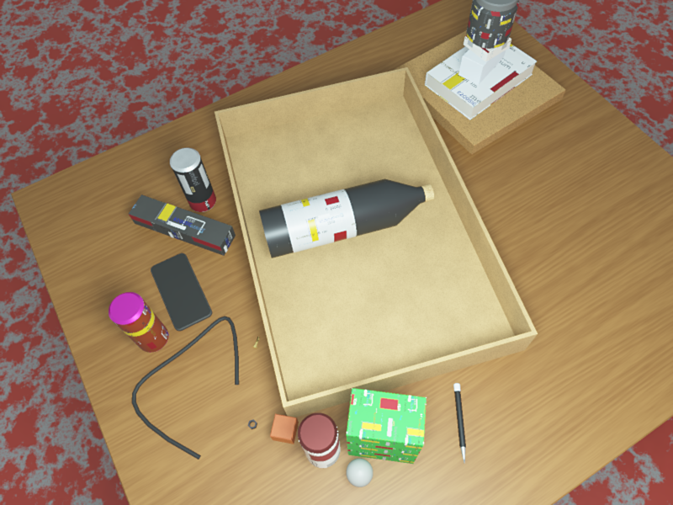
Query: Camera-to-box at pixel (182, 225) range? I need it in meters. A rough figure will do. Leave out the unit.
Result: 1.02
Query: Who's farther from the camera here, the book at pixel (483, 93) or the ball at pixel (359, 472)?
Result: book
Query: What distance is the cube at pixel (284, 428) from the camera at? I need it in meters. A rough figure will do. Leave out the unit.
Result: 0.84
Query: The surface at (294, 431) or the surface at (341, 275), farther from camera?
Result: surface at (341, 275)
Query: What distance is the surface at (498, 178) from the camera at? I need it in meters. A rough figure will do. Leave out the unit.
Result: 1.09
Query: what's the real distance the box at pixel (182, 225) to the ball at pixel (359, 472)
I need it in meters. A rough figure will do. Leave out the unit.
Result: 0.53
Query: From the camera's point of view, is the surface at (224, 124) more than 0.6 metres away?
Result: Yes
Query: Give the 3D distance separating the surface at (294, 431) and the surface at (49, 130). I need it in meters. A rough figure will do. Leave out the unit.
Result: 1.87
